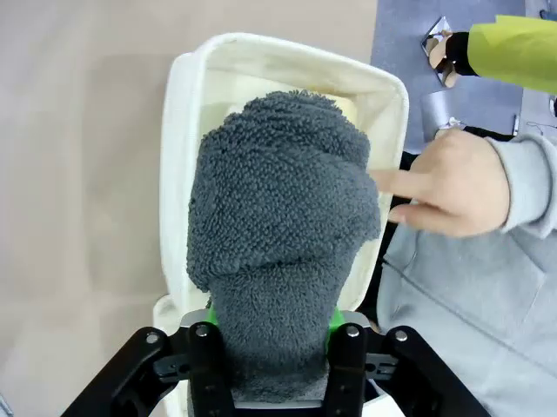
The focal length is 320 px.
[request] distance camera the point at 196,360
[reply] About 88 mm.
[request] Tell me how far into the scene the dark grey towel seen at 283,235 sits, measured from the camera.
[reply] About 90 mm.
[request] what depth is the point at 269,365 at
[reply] About 98 mm.
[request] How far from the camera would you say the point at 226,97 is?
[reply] About 347 mm.
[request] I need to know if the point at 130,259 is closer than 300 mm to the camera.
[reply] Nope.
